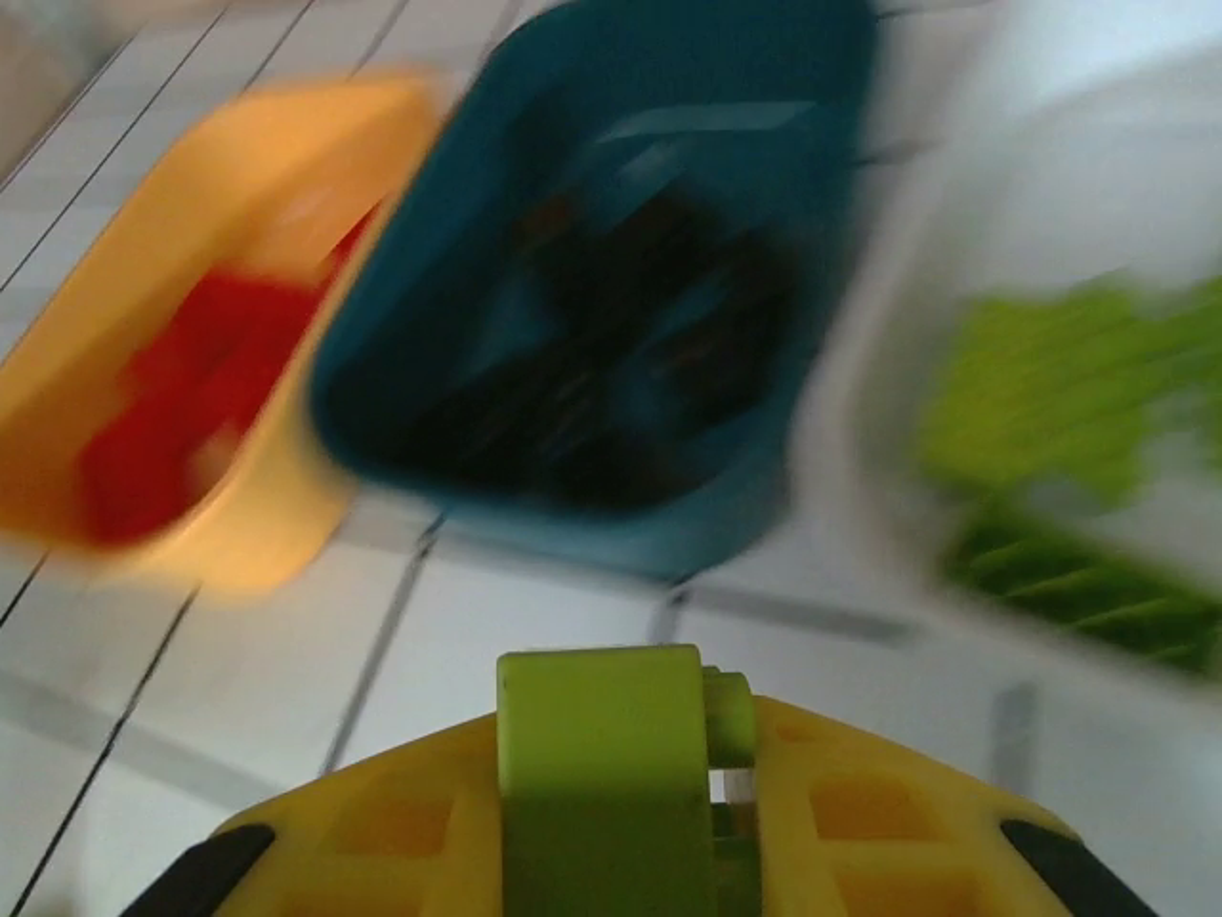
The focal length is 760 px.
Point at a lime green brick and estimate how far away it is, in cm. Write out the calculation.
Location: (596, 755)
Endpoints: (501, 781), (707, 781)
Size in pixels = 707 - 501 = 206 px
True size ≈ 1.9 cm
Distance = focal length * true size / size in pixels = 760 * 1.9 / 206 = 7.0 cm
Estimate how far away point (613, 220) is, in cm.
33.4
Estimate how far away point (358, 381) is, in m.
0.265
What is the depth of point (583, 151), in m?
0.355
